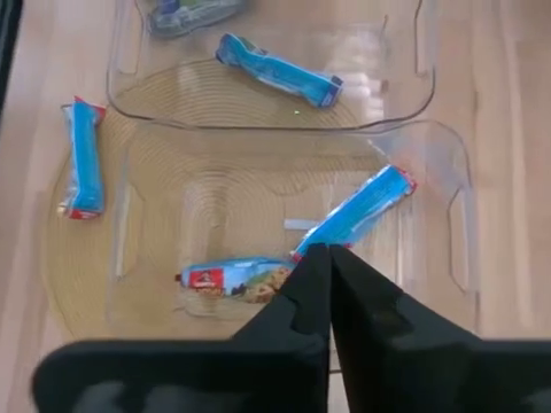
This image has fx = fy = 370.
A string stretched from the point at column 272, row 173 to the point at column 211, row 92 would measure 11.5 cm.
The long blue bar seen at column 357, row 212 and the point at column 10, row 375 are 37.7 cm apart.
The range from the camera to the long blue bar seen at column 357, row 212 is 33.0 cm.
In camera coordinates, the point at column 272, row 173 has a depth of 37.8 cm.
